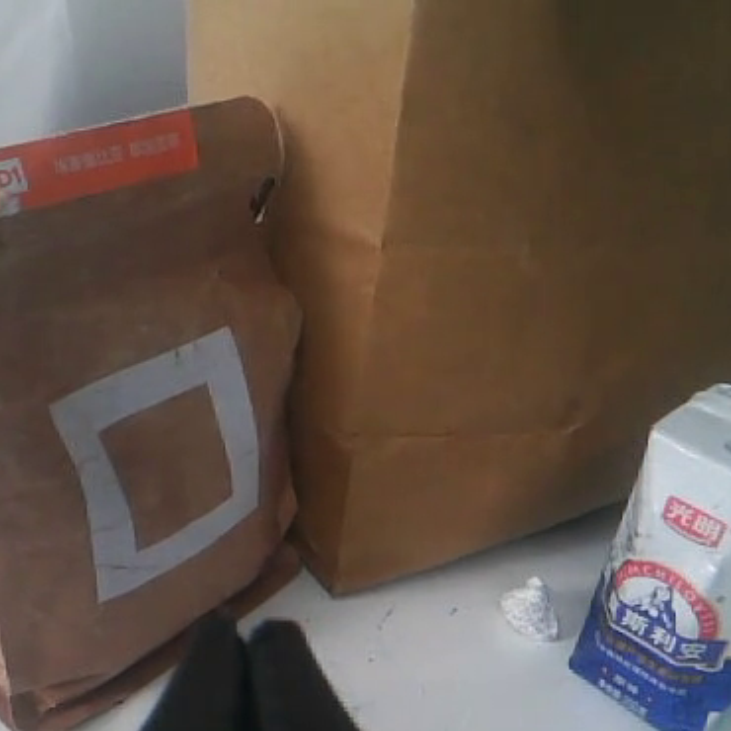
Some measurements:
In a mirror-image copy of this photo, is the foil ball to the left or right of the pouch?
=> Left.
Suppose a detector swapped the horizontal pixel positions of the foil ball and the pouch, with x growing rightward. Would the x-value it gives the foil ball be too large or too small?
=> Too small.
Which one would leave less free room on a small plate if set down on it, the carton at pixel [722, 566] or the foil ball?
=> The carton.
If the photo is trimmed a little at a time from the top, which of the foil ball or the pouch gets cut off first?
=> The pouch.
